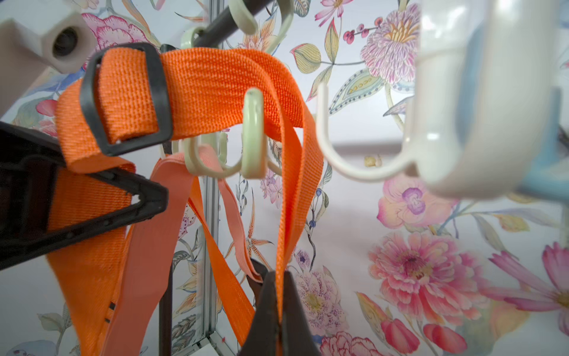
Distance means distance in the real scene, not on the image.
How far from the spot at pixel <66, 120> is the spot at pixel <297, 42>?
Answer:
Around 40.3cm.
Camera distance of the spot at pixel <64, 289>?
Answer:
I'd say 11.2cm.
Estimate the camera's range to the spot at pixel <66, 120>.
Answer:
It's about 9.0cm away.
